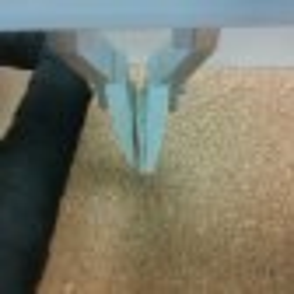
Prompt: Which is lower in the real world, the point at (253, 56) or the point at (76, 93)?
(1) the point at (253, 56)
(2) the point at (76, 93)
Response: 1

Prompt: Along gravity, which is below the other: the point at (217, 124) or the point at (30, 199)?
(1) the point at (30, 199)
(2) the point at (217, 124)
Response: 2

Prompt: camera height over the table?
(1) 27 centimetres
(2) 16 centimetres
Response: 1

